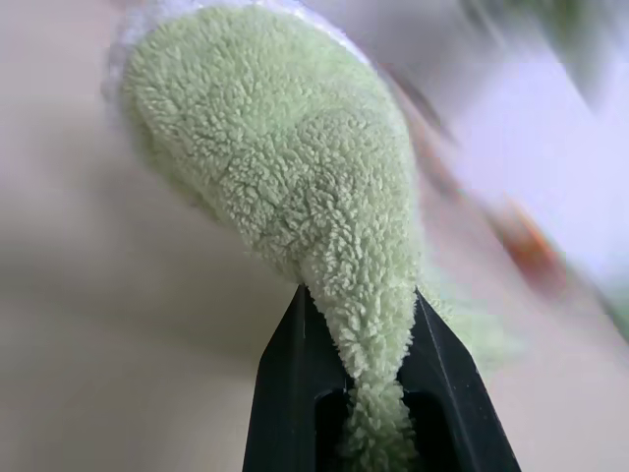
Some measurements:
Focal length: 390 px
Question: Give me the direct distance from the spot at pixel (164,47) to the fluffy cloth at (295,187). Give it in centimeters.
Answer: 4.2 centimeters.

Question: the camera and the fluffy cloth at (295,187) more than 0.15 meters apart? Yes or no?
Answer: No.

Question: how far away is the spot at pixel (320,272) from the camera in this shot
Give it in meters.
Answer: 0.066 meters.

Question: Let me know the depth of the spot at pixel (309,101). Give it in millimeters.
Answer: 84 millimeters.

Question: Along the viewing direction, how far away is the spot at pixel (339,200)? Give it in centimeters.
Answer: 7.1 centimeters.

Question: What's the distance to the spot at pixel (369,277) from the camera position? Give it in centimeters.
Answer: 6.4 centimeters.

